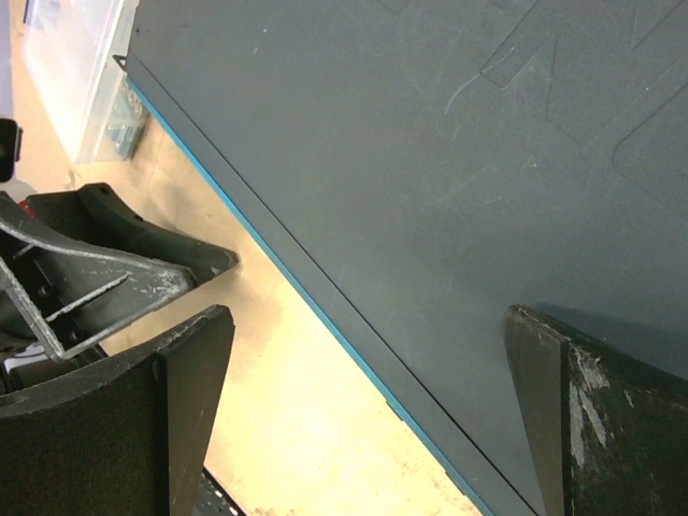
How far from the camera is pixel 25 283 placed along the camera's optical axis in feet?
0.85

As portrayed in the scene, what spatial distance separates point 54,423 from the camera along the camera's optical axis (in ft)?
0.22

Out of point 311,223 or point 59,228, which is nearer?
point 311,223

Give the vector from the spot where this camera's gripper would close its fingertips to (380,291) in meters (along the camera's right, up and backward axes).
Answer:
(0.008, 0.014, -0.046)

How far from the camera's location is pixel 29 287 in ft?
0.86

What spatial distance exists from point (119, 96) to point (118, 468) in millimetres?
344

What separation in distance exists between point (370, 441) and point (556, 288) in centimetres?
16.4

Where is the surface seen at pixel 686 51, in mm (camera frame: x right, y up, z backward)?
(89, 54, -115)

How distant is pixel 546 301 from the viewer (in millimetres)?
147

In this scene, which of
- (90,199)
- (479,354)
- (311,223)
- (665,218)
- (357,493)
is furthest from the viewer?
(90,199)

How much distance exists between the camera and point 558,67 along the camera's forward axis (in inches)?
5.38

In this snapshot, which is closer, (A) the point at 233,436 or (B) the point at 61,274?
(B) the point at 61,274

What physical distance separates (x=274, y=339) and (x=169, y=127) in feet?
0.48

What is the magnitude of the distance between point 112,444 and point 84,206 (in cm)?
29.3

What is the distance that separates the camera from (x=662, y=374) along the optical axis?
85 millimetres

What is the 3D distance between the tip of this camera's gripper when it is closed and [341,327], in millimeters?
64

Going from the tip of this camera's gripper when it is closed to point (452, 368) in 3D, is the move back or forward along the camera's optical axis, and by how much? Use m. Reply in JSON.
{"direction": "forward", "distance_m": 0.027}

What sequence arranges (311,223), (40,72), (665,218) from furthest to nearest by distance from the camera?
(40,72)
(311,223)
(665,218)

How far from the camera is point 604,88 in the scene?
129 mm

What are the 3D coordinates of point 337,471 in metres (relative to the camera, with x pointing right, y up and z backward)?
(-0.004, -0.133, -0.288)

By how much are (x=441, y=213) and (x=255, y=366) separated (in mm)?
210

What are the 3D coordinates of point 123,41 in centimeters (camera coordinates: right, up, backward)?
(-15.0, 14.8, -32.7)

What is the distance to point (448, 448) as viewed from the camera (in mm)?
179

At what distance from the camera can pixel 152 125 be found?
387 millimetres

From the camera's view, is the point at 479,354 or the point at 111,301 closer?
the point at 479,354

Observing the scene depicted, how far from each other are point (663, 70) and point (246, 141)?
7.17 inches

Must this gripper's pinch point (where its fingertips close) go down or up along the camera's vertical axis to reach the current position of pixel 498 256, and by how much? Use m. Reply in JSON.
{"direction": "up", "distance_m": 0.029}
